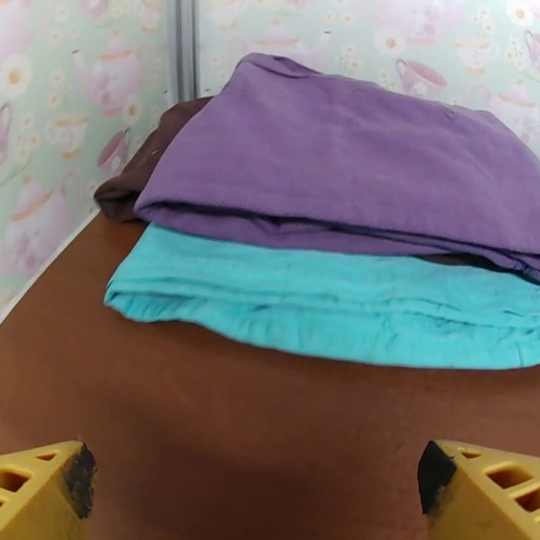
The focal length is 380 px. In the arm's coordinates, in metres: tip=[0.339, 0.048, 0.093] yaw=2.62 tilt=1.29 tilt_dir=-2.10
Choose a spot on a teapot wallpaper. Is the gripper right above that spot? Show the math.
Teapot wallpaper: at (41, 106)
Where the gripper would land: (262, 516)
Offset right in the image ≈ -0.205 m
Offset up in the image ≈ 0.267 m
Image right, in the arm's axes = (cos(yaw), sin(yaw)) = (cos(2.62), sin(2.62)) = (-0.867, 0.498)
Image up, in the arm's axes = (-sin(yaw), cos(yaw)) = (-0.498, -0.867)
Move = offset right · image right + offset up · image up = -0.205 · (-0.867, 0.498) + 0.267 · (-0.498, -0.867) = (0.045, -0.334) m
Goal = tip + move = (0.339, 0.048) + (0.045, -0.334) = (0.384, -0.286) m
Length of the move = √(0.045² + (-0.334)²) = 0.337 m
Lined up (within 0.02 m)? 0.337 ≥ 0.02, so no
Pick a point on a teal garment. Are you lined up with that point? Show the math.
Teal garment: at (411, 312)
Where the gripper would land: (262, 516)
Offset right in the image ≈ 0.084 m
Offset up in the image ≈ 0.104 m
Image right, in the arm's axes = (cos(yaw), sin(yaw)) = (cos(2.62), sin(2.62)) = (-0.867, 0.498)
Image up, in the arm's axes = (-sin(yaw), cos(yaw)) = (-0.498, -0.867)
Move = offset right · image right + offset up · image up = 0.084 · (-0.867, 0.498) + 0.104 · (-0.498, -0.867) = (-0.125, -0.048) m
Goal = tip + move = (0.339, 0.048) + (-0.125, -0.048) = (0.214, 0.000) m
Length of the move = √((-0.125)² + (-0.048)²) = 0.134 m
Lined up (within 0.02 m)? 0.134 ≥ 0.02, so no
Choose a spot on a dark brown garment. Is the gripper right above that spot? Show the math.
Dark brown garment: at (115, 197)
Where the gripper would land: (262, 516)
Offset right in the image ≈ -0.120 m
Offset up in the image ≈ 0.217 m
Image right, in the arm's axes = (cos(yaw), sin(yaw)) = (cos(2.62), sin(2.62)) = (-0.867, 0.498)
Image up, in the arm's axes = (-sin(yaw), cos(yaw)) = (-0.498, -0.867)
Move = offset right · image right + offset up · image up = -0.120 · (-0.867, 0.498) + 0.217 · (-0.498, -0.867) = (-0.004, -0.248) m
Goal = tip + move = (0.339, 0.048) + (-0.004, -0.248) = (0.335, -0.200) m
Length of the move = √((-0.004)² + (-0.248)²) = 0.248 m
Lined up (within 0.02 m)? 0.248 ≥ 0.02, so no
